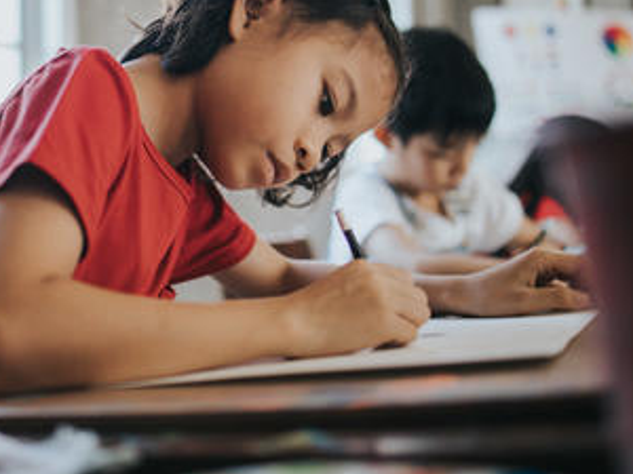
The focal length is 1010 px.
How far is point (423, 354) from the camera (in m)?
0.660
